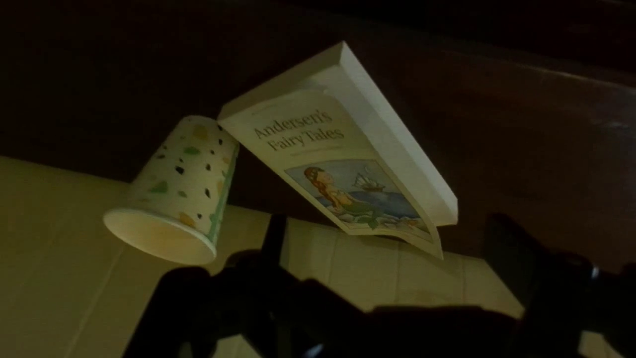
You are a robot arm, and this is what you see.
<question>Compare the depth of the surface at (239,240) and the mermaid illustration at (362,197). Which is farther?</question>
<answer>the surface at (239,240)</answer>
